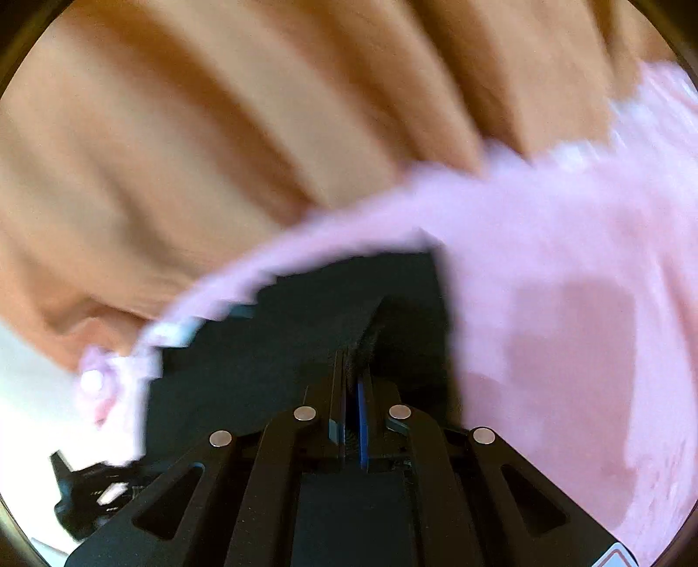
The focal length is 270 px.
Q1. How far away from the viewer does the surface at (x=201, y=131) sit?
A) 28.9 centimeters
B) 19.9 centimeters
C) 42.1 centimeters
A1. B)

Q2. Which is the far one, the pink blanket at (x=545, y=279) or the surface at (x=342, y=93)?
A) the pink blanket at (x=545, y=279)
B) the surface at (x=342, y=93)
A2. B)

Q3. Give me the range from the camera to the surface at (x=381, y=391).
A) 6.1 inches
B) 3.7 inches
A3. B)

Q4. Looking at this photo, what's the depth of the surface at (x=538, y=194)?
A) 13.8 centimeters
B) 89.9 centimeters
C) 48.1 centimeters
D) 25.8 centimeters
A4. A)

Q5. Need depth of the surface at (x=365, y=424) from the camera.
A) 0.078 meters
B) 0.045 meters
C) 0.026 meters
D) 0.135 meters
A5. A)

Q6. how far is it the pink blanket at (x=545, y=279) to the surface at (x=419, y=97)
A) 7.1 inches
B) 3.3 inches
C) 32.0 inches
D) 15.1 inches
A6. A)

